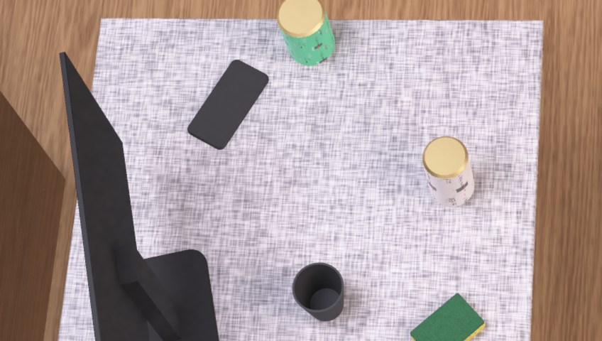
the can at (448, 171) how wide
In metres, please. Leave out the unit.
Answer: 0.06
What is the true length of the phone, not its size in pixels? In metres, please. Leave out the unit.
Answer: 0.14
